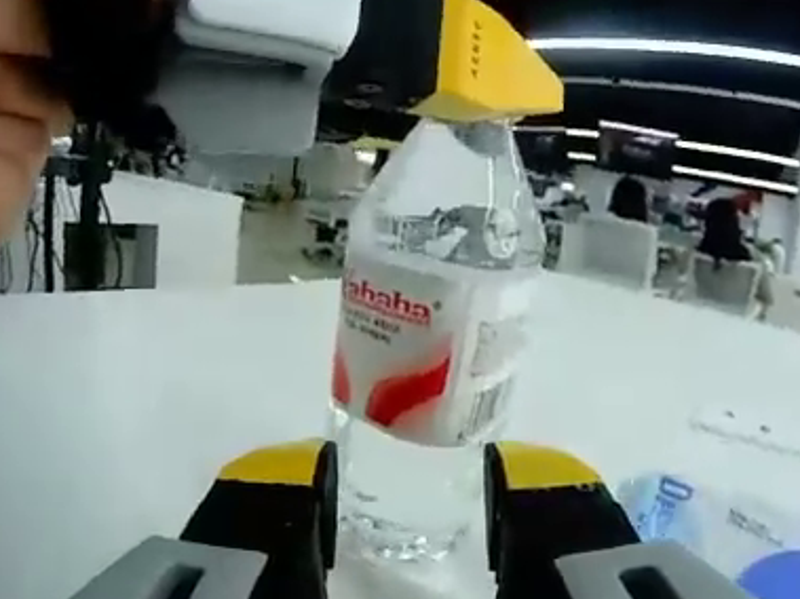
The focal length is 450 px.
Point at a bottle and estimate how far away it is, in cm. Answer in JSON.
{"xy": [442, 260], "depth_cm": 12.0}
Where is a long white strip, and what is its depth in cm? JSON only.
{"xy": [644, 43], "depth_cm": 326.8}
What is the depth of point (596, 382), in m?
0.35
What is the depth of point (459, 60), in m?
0.09
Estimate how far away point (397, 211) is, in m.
0.12
